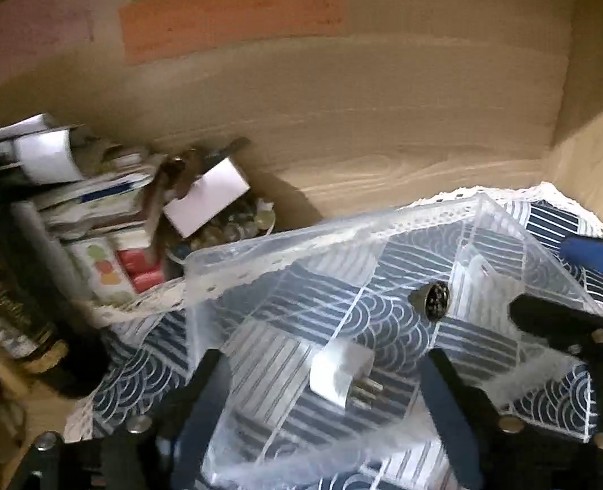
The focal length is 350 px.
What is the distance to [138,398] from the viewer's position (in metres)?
0.22

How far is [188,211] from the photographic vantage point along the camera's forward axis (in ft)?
0.92

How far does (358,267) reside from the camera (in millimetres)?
319

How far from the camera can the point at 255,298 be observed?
11.68 inches

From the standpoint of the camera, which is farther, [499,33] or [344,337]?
[499,33]

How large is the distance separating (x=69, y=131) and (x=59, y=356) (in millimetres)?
159

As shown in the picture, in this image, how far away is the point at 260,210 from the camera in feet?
1.06

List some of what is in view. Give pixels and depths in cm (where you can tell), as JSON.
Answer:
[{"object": "clear plastic bin", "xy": [270, 252]}, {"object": "white plug adapter", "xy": [340, 373], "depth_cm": 19.7}]

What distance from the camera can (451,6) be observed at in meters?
0.27

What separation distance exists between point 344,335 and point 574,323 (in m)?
0.18

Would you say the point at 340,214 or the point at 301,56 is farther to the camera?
the point at 340,214

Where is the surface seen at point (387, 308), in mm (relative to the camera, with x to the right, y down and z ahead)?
(71, 53, 279)

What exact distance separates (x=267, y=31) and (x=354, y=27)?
8.1cm

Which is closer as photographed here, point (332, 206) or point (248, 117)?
point (248, 117)

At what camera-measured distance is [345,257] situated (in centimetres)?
32.9

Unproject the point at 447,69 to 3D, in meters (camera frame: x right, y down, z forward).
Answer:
(0.154, -0.194, 0.317)

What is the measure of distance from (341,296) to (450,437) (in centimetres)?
21.8

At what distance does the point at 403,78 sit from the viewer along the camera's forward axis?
0.32 meters
